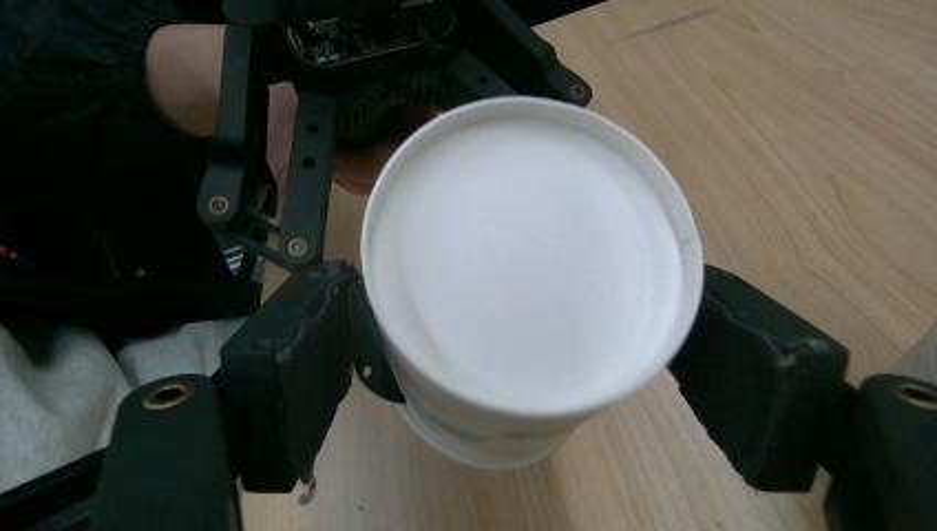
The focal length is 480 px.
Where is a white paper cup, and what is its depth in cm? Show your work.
Position in the image: (531, 251)
Edge pixels: (482, 100), (580, 422)
Apparent size = √((580 - 482)² + (422 - 100)²) = 337 px
True size ≈ 5.6 cm
Depth = focal length × true size / apparent size = 480 × 5.6 / 337 = 8.0 cm
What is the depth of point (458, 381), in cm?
7.3
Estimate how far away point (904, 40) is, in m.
0.315
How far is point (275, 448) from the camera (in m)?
0.068
